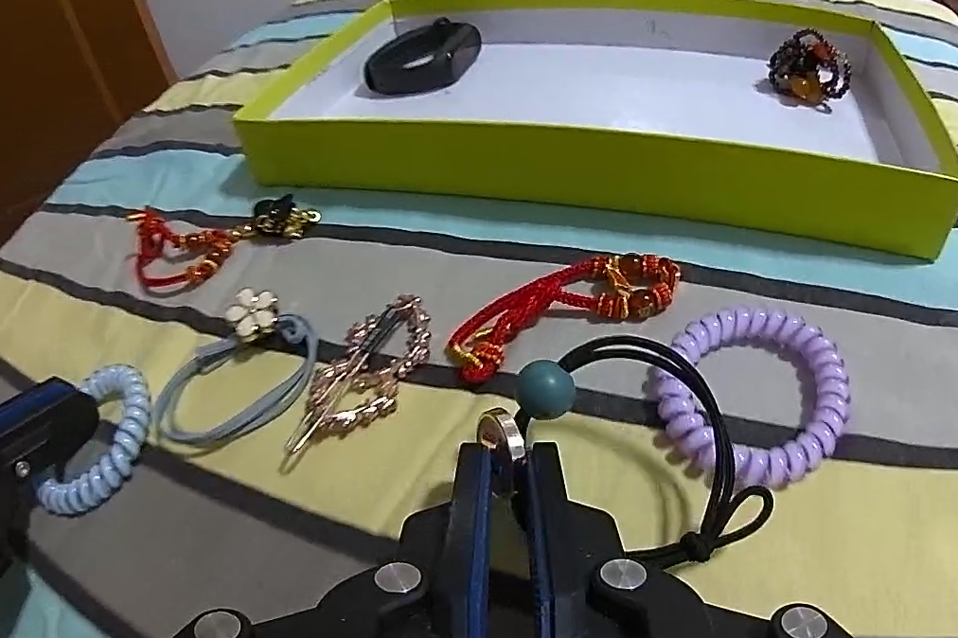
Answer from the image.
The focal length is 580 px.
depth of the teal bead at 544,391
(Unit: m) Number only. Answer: 0.126
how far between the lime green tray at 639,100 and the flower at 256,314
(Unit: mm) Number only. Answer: 182
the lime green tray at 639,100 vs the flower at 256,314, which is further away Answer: lime green tray
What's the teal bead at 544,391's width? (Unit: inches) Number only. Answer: 0.5
